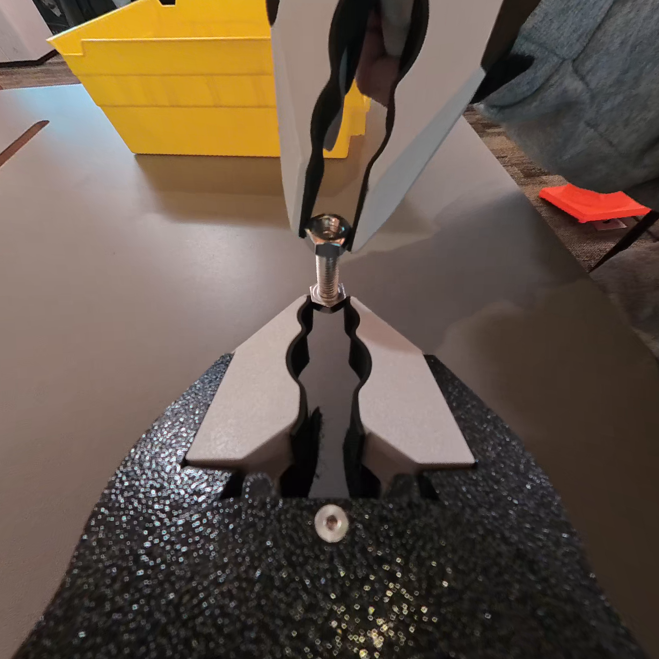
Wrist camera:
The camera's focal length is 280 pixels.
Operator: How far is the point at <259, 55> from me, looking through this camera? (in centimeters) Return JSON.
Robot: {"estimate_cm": 24.4}
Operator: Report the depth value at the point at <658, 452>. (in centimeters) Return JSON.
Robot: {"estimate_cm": 14.7}
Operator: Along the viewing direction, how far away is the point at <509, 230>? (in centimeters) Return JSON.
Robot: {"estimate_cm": 24.5}
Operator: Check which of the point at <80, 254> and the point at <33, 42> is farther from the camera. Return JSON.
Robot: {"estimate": "point at <33, 42>"}
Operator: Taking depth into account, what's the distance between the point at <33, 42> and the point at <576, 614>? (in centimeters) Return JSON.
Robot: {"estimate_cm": 494.5}
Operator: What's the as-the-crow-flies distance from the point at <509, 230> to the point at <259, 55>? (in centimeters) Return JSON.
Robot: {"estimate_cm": 26.6}
